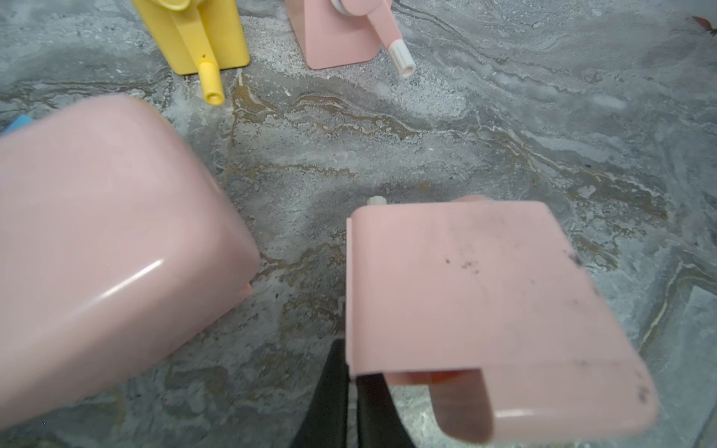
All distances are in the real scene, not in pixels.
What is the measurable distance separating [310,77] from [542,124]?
174 mm

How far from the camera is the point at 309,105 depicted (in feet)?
0.536

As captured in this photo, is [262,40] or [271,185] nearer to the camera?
[271,185]

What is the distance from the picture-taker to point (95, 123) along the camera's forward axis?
0.059 m

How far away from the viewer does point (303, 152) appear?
0.498ft

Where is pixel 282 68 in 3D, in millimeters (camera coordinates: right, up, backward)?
(-48, 91, -170)

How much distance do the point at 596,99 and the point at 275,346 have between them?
11.51 inches

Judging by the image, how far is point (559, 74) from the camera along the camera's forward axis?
210mm

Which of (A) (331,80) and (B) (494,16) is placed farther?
(B) (494,16)

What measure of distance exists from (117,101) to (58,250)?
0.036 m

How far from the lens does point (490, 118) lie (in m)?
0.183

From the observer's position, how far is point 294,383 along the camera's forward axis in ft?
0.374

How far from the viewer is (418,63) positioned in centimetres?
19.0

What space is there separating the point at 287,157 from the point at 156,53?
0.107m

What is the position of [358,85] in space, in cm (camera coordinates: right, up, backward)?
(0.4, 8.2, -17.4)

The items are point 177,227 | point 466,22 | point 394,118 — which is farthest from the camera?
point 466,22

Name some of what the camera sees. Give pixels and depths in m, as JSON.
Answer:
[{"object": "smudged pink pencil sharpener", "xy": [465, 291], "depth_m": 0.083}]

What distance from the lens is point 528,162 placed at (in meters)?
0.175
